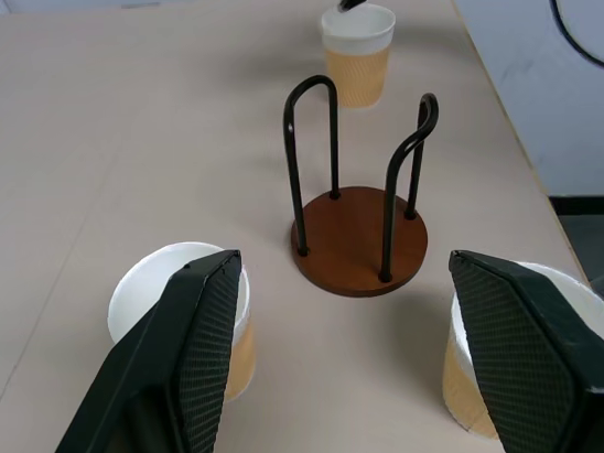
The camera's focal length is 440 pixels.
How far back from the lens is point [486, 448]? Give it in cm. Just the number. 23.3
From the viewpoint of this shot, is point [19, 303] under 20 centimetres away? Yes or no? No
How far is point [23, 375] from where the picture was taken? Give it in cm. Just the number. 28.2
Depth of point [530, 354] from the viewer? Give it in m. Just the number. 0.069
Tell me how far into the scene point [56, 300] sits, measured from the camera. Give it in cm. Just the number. 31.7
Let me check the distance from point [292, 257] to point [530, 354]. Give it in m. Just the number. 0.262
